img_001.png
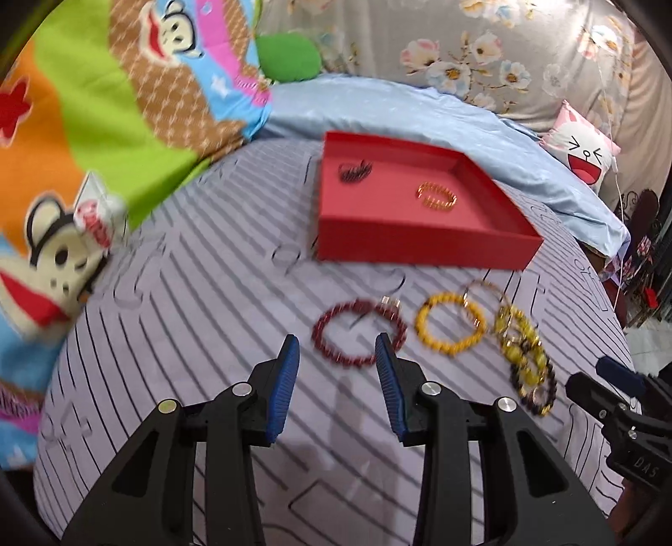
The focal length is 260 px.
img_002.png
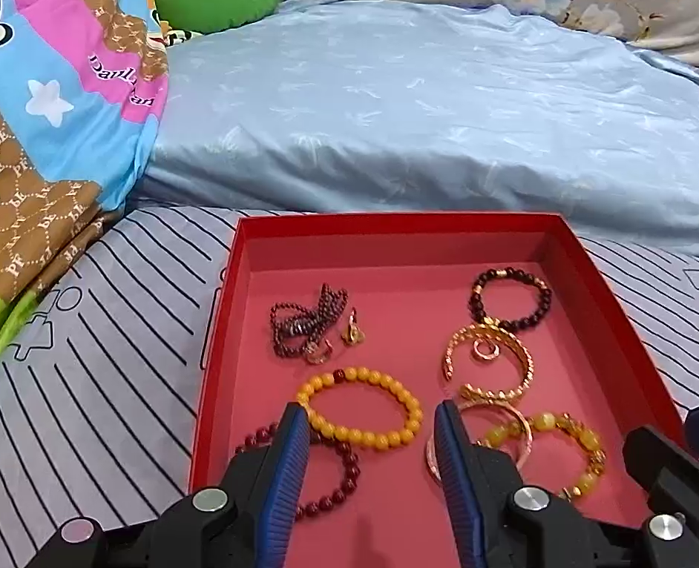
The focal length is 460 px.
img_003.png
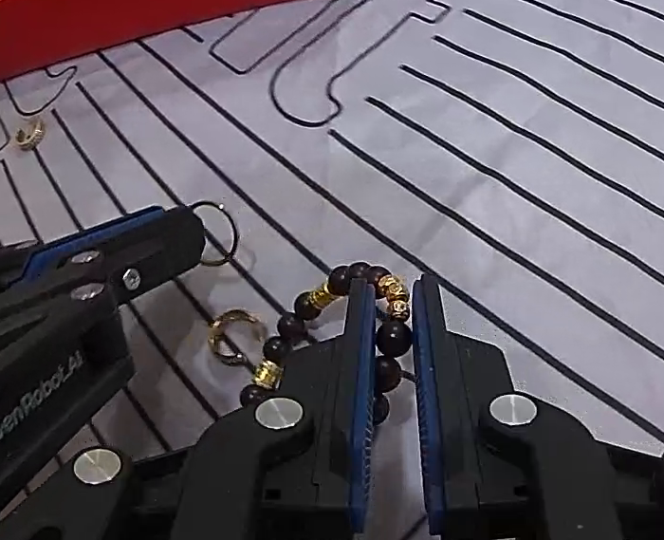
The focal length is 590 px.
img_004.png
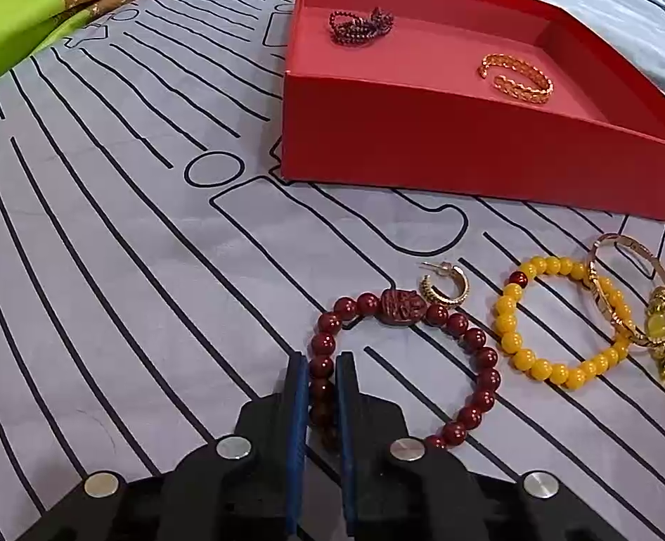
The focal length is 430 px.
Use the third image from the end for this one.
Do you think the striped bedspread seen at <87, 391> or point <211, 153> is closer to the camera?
the striped bedspread seen at <87, 391>
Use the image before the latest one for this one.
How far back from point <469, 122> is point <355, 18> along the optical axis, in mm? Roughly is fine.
approximately 40 mm
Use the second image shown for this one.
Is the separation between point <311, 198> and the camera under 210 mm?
no
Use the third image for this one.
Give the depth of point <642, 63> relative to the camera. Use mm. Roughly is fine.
approximately 175 mm
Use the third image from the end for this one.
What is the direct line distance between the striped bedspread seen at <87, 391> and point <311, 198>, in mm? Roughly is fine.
approximately 279 mm
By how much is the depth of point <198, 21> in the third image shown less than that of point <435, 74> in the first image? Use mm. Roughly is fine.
635 mm
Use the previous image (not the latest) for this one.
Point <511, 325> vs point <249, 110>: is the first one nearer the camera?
yes
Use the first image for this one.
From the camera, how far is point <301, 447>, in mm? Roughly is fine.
approximately 130 mm
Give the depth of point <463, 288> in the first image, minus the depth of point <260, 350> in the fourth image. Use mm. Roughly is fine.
94 mm
